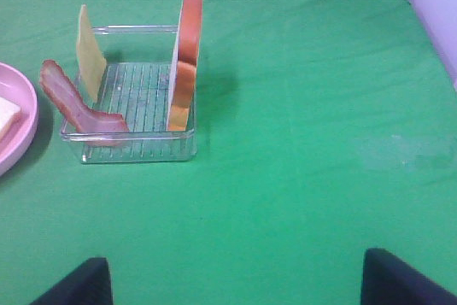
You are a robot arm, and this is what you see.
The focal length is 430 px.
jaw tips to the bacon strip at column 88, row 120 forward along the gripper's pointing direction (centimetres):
36.1
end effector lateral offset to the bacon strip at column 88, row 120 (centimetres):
14.9 left
